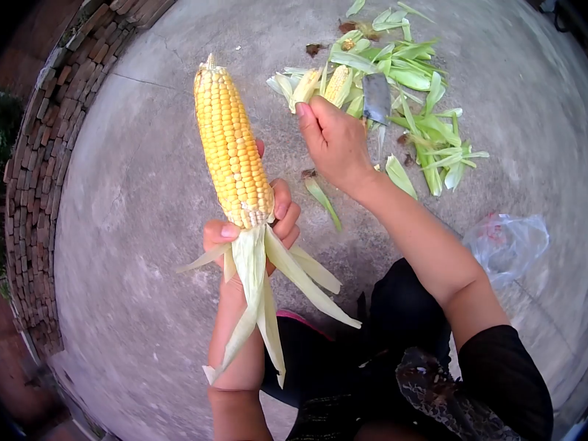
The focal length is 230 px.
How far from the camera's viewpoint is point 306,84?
0.589m

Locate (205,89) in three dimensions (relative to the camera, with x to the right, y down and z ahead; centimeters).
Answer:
(-7.9, -11.5, 16.4)

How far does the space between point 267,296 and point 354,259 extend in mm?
452

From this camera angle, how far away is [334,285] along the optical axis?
0.971 ft

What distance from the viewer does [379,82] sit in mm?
599

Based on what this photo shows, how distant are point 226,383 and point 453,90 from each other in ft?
3.427

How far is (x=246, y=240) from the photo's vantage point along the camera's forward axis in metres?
0.197

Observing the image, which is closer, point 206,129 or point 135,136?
point 206,129

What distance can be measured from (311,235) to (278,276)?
0.536 ft

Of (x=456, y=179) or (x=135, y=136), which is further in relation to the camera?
(x=135, y=136)

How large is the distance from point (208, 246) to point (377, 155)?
560mm

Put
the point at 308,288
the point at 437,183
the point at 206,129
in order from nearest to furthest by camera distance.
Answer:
the point at 206,129, the point at 308,288, the point at 437,183

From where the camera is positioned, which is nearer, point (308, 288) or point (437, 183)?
point (308, 288)

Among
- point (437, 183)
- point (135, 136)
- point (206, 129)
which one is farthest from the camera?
point (135, 136)

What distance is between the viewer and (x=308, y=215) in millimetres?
641

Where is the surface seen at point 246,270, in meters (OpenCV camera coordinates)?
(-0.043, 0.044, 0.194)

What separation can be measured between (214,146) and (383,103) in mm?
616

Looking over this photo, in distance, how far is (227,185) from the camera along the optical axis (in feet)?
0.628

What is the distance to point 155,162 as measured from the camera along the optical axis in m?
0.725

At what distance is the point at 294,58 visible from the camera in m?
0.642

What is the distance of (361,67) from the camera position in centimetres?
59.5

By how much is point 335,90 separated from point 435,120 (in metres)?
0.306

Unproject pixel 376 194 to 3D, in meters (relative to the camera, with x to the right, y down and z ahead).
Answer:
(0.088, -0.029, 0.232)
